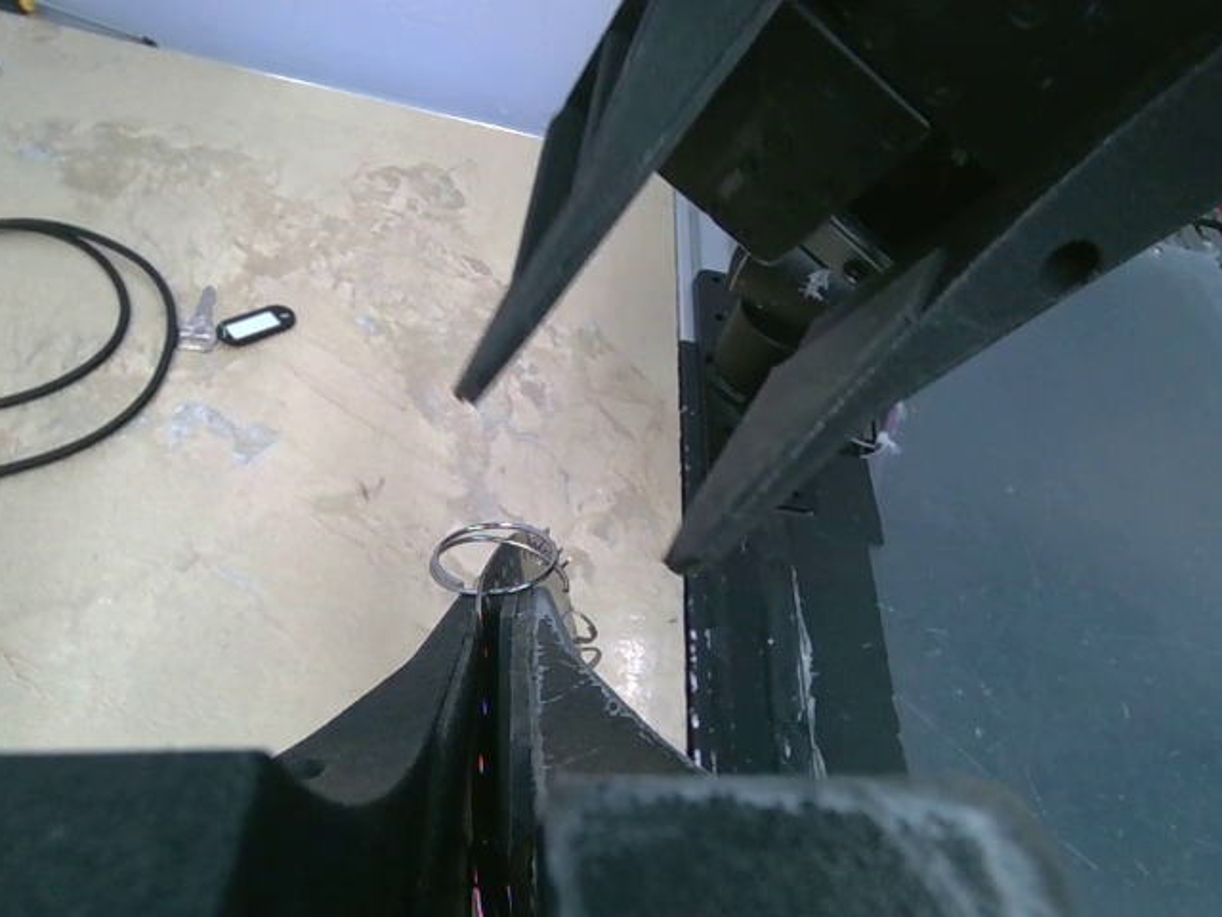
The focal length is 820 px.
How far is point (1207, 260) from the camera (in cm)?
79.4
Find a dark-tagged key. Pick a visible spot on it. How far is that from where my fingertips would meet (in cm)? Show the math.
Where the fingertips would meet: pixel (506, 600), depth ≈ 14.8 cm
Dark-tagged key: pixel (230, 325), depth ≈ 48.4 cm
Ahead = object depth - fingertip depth = 48.4 - 14.8 = 33.6 cm
Right of the fingertips ≈ -18.2 cm
Down from the fingertips ≈ -10.7 cm
Straight-line distance = sqrt(ahead^2 + right^2 + down^2) = sqrt(33.6^2 + (-18.2)^2 + (-10.7)^2) = 39.7 cm
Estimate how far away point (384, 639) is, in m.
0.40
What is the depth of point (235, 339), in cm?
47.9
